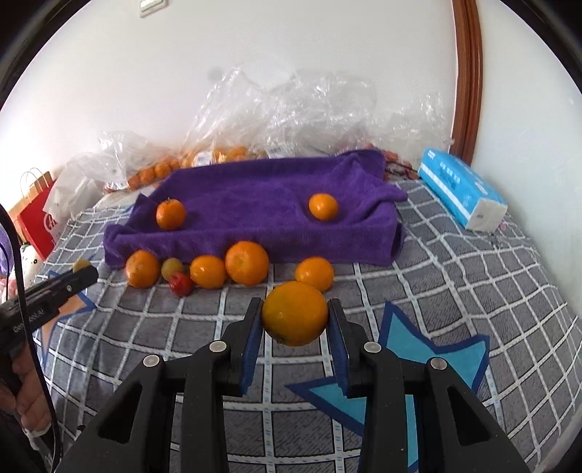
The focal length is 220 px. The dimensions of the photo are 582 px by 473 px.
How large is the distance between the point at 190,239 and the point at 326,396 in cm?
18.6

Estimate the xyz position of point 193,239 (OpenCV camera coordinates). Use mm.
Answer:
(-102, -8, 209)

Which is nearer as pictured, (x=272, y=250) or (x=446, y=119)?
(x=272, y=250)

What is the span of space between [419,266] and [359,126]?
10.31 inches

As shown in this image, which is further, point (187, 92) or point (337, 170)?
point (187, 92)

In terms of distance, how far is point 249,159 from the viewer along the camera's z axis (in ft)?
1.269

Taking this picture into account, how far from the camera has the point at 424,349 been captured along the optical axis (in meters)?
0.140

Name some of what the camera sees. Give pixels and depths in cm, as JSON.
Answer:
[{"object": "round orange citrus fruit", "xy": [295, 313], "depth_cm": 9.8}]

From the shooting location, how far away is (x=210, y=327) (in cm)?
16.9

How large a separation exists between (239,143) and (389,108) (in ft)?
1.193

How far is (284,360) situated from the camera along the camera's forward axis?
0.147 metres

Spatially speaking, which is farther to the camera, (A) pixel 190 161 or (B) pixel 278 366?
(A) pixel 190 161

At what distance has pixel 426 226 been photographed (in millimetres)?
254

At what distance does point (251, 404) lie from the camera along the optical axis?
0.387ft

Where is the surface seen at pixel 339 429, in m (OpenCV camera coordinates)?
(0.027, 0.112, 0.103)

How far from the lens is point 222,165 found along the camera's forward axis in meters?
0.359

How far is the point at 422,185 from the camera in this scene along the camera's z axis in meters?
0.316

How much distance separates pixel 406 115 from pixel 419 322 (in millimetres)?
444
